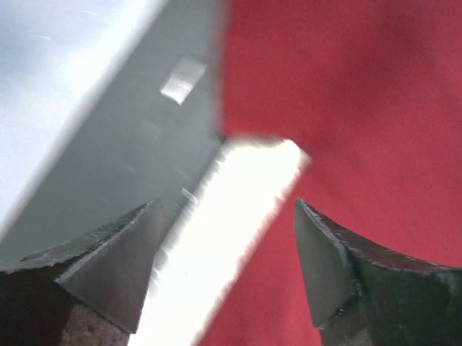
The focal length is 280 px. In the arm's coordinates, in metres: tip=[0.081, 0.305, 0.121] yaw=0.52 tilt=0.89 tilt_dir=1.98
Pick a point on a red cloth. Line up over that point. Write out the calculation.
Red cloth: pixel (355, 79)
Going straight down, the gripper lands at: (216, 193)
Gap right in the image ≈ 0.129 m
Gap up in the image ≈ 0.106 m
Image right, in the arm's axes = (cos(yaw), sin(yaw)) = (cos(0.52), sin(0.52)) = (0.868, 0.497)
Image up, in the arm's axes = (-sin(yaw), cos(yaw)) = (-0.497, 0.868)
Move = gap right × image right + gap up × image up = 0.129 × (0.868, 0.497) + 0.106 × (-0.497, 0.868) = (0.059, 0.156) m
Target = tip + move = (0.081, 0.305) + (0.059, 0.156) = (0.140, 0.461) m
Distance to move = √(0.059² + 0.156²) = 0.167 m
Lined up already (within 0.02 m)? 0.167 ≥ 0.02, so no
